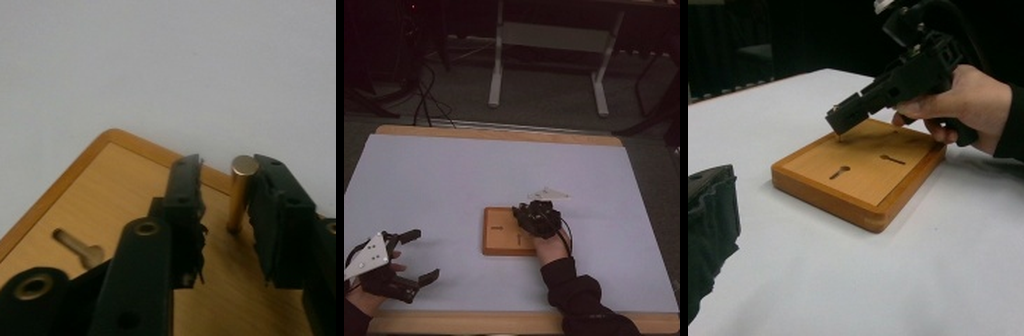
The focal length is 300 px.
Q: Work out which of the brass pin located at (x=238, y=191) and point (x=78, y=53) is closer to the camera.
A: the brass pin located at (x=238, y=191)
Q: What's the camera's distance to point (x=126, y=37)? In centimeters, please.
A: ~25 centimeters
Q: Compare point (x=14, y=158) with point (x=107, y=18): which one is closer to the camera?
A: point (x=14, y=158)
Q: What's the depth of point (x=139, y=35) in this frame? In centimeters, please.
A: ~25 centimeters
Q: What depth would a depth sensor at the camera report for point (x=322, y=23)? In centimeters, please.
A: ~22 centimeters
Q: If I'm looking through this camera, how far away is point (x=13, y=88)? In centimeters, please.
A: ~24 centimeters
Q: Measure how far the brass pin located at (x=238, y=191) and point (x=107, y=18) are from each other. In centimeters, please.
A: ~25 centimeters
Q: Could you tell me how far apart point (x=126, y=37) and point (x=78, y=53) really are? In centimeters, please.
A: ~4 centimeters
